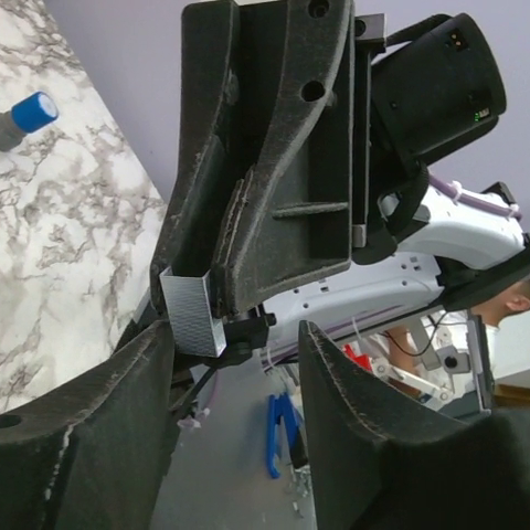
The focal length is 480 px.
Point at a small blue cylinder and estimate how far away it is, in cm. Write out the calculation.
Position in the image: (33, 113)
Endpoints: (15, 124), (53, 101)
Apparent size = sqrt((53 - 15)^2 + (124 - 101)^2) = 44 px
True size ≈ 3.9 cm
Depth = focal length * true size / apparent size = 480 * 3.9 / 44 = 42.5 cm
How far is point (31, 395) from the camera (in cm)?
37.3
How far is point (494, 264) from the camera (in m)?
0.479
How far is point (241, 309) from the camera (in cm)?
12.3
